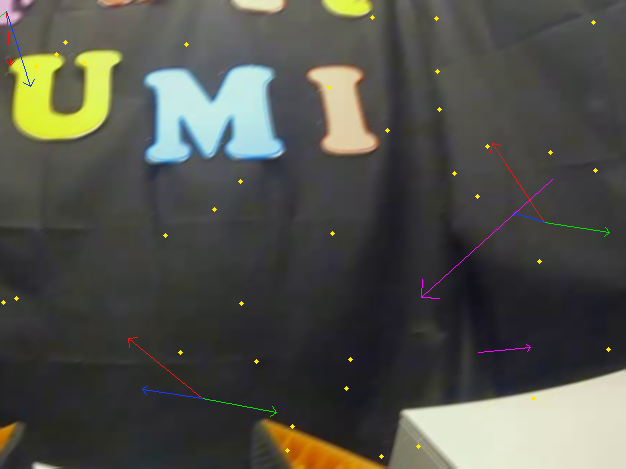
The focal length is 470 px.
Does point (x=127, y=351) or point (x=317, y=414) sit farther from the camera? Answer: Point (x=317, y=414).
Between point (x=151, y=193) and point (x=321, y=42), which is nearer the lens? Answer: Point (x=151, y=193).
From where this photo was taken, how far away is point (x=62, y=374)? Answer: 1027 millimetres.
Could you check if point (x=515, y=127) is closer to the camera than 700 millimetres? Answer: No.
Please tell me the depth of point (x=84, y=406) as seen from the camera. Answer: 1040 millimetres.
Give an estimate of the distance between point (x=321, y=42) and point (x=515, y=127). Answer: 646 millimetres.
